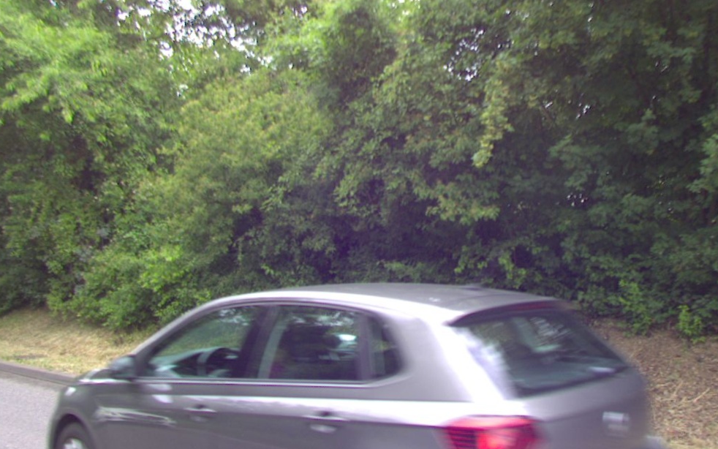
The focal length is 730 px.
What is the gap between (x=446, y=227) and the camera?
9.21 meters

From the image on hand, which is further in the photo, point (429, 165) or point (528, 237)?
point (528, 237)

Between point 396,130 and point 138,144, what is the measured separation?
8558mm

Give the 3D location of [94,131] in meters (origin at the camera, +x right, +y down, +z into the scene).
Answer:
(-5.20, -1.78, 14.56)

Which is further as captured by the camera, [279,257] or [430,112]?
[279,257]

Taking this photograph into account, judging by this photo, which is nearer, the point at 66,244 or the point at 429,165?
the point at 429,165

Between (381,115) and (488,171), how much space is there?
1392 millimetres

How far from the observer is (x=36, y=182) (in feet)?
48.9

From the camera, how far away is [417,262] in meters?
10.5

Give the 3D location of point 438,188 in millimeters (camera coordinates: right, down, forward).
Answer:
(857, -372, 7896)

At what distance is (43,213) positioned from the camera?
15586 millimetres

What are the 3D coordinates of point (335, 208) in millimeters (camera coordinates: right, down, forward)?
(-322, -217, 10042)

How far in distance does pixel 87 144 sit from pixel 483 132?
10.9 m

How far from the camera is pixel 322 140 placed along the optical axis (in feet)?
33.2

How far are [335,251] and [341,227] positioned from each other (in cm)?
79

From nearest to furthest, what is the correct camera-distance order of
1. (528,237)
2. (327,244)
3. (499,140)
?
(499,140)
(528,237)
(327,244)

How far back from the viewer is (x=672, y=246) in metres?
7.70

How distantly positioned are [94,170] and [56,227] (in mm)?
1386

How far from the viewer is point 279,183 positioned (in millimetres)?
10924

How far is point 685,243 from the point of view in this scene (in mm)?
7486

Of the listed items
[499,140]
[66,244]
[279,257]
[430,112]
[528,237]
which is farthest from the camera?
[66,244]

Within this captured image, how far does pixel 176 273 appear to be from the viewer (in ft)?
40.3

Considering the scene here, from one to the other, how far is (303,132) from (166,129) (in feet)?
20.4
